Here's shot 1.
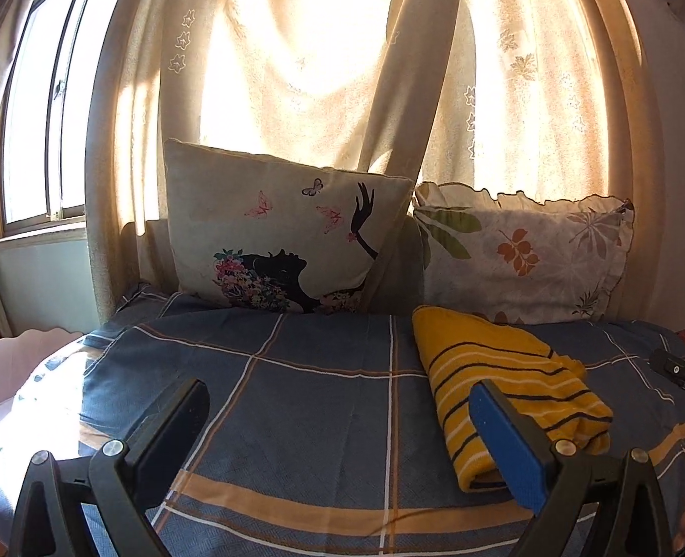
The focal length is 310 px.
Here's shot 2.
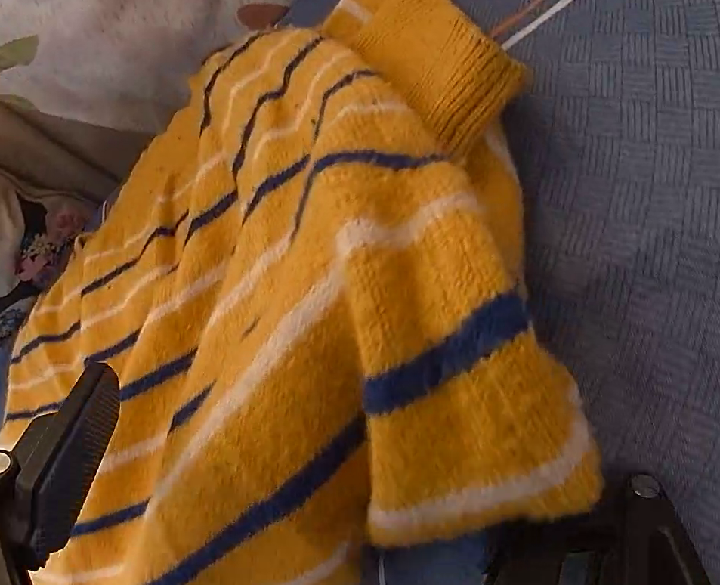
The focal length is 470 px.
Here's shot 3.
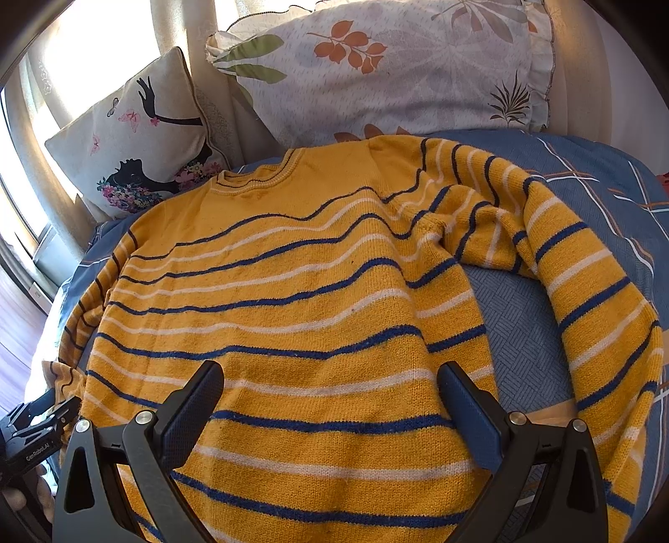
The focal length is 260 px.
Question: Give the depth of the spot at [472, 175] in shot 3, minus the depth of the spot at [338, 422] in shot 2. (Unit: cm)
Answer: 7.5cm

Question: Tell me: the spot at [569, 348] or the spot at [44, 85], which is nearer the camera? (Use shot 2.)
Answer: the spot at [569, 348]

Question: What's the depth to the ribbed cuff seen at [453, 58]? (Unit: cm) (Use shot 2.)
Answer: 11.1cm

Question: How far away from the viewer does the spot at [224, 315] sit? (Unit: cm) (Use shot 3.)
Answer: 16.6cm

